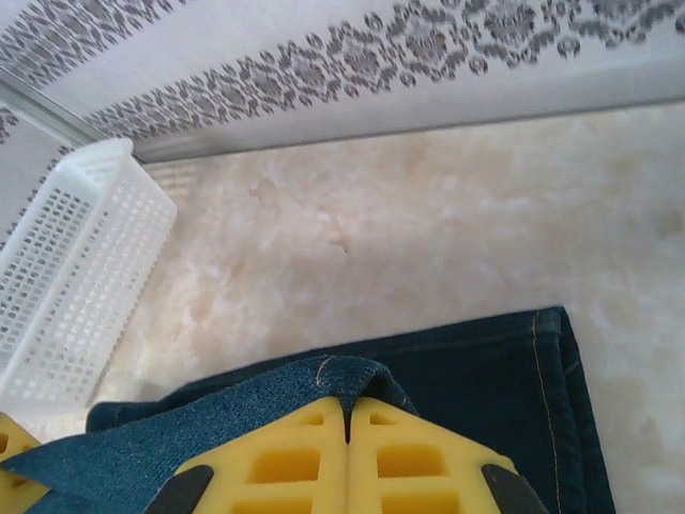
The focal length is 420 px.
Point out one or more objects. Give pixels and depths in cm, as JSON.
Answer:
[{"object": "patterned wall", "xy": [428, 64], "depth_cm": 31.8}, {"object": "denim", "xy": [471, 375], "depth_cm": 25.1}]

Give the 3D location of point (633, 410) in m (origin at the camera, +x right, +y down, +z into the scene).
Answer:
(0.142, 0.073, 0.203)

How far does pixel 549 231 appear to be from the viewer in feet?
0.869

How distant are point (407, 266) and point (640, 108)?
0.592ft

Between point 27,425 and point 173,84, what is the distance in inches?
19.26

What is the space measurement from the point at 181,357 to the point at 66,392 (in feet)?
0.495

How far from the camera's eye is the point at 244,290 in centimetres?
41.5

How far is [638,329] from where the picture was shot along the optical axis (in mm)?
216

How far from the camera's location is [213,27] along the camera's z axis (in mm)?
367

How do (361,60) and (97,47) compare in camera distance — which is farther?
(97,47)

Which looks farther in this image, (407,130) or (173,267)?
(173,267)

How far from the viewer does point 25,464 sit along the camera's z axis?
181 millimetres

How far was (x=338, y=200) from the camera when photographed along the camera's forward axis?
1.285 feet

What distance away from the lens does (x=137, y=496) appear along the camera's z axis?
14.4cm

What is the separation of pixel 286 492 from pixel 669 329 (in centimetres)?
22.8

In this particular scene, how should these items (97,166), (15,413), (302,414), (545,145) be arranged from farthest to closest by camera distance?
(97,166), (15,413), (545,145), (302,414)

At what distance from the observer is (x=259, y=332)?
14.88 inches

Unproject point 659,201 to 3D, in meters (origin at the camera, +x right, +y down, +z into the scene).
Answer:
(0.179, -0.034, 0.235)
